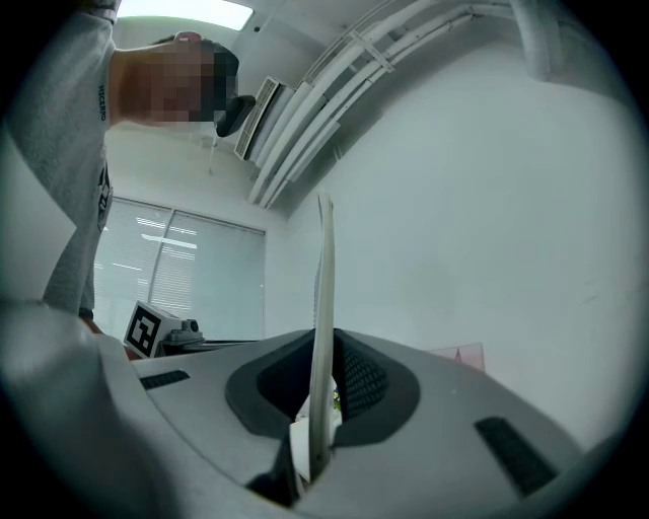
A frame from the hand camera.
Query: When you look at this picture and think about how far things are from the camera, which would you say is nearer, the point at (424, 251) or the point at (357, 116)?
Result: point at (424, 251)
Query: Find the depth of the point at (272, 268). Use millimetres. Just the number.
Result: 1557
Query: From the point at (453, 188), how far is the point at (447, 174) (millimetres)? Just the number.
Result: 81
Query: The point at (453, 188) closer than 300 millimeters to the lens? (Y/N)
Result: N.
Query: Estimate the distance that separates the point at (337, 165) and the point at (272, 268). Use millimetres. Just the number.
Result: 1185
